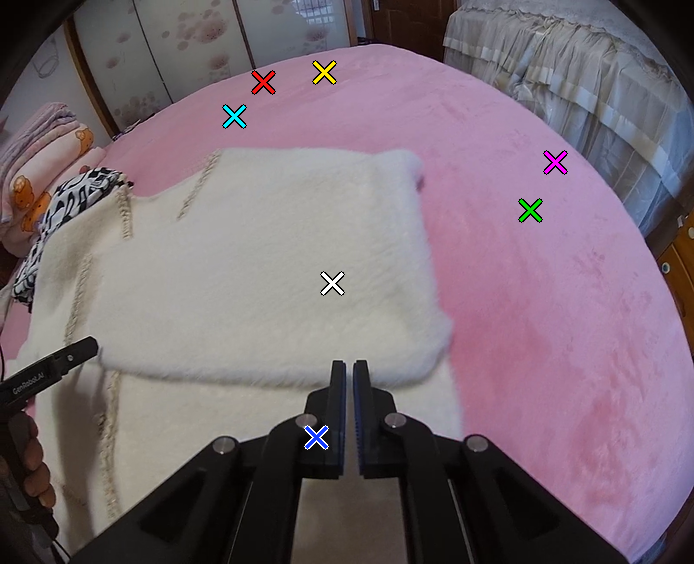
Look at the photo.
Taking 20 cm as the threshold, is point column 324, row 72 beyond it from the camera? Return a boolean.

True

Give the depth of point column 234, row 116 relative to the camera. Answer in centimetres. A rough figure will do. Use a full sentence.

The photo places point column 234, row 116 at a depth of 43 cm.

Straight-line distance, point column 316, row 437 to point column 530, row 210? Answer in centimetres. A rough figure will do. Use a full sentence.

distance from point column 316, row 437 to point column 530, row 210 is roughly 24 cm

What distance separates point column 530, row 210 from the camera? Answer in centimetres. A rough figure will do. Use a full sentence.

Relative to the camera, point column 530, row 210 sits at a depth of 18 cm.

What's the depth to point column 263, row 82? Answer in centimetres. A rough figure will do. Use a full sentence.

The camera sees point column 263, row 82 at a depth of 61 cm.

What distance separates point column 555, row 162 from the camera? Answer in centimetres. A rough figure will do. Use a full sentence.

The estimated depth of point column 555, row 162 from the camera is 22 cm.

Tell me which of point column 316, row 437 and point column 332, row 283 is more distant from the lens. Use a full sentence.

Between point column 316, row 437 and point column 332, row 283, the object deeper in the scene is point column 332, row 283.

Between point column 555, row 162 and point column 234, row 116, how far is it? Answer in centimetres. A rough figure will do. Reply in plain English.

Straight-line distance, point column 234, row 116 to point column 555, row 162: 58 cm.

